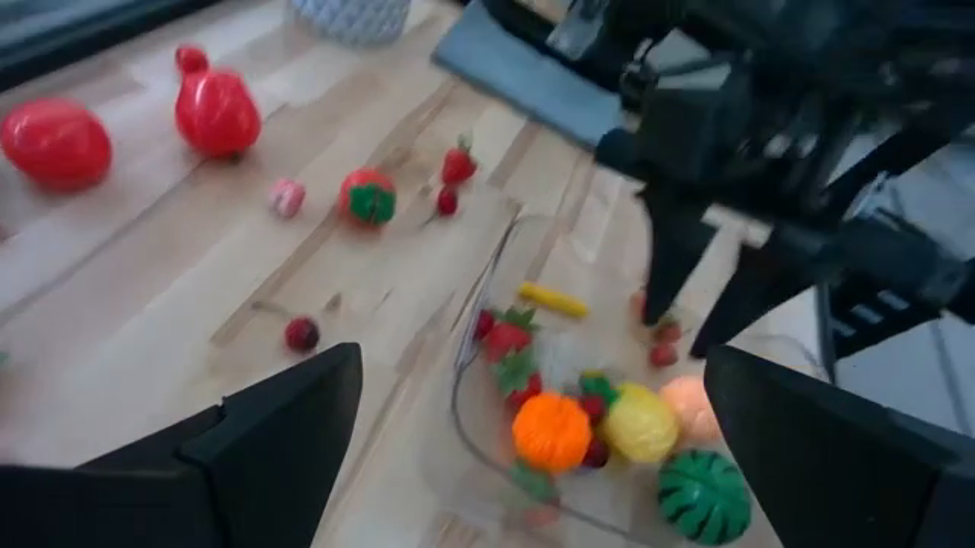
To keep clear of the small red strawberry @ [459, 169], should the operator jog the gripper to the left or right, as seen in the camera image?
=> Right.
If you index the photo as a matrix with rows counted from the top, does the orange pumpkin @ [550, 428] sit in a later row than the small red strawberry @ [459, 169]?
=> Yes.
